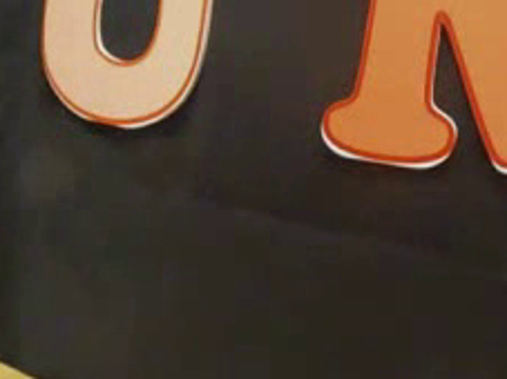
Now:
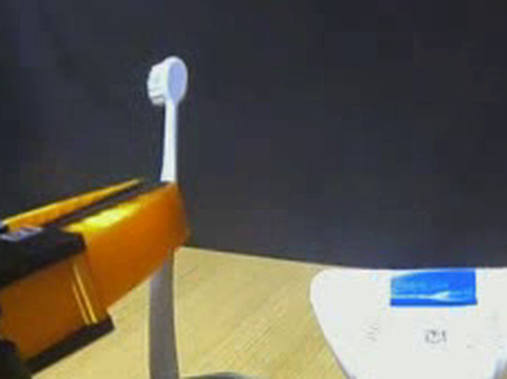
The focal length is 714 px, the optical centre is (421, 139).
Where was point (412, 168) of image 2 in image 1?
out of view
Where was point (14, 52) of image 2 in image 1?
[7, 216]
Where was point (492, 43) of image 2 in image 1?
[435, 333]
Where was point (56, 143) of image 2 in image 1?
[14, 307]
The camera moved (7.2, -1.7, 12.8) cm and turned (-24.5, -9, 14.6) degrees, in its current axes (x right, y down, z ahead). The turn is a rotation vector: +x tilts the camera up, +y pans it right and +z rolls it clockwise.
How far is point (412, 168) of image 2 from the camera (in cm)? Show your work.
In image 1: out of view, so can't triangulate
Estimated depth ≈ 54.5 cm
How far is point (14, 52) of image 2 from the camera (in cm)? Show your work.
In image 1: (7, 216)
Lens distortion: too large to triangulate
Estimated depth ≈ 68.3 cm
